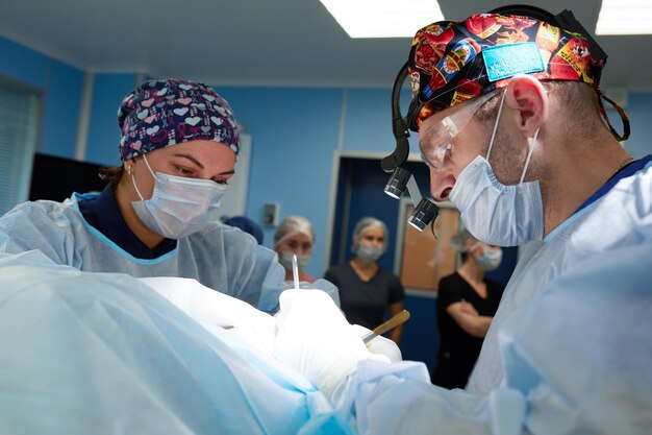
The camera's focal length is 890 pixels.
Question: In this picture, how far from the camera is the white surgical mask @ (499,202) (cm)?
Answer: 100.7 cm

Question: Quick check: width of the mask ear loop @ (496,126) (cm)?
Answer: 0.4 cm

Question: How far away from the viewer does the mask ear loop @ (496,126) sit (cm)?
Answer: 98.8 cm

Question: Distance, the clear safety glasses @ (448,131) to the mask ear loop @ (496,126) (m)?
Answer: 0.055 m

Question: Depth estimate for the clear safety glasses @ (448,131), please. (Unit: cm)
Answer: 101.0 cm

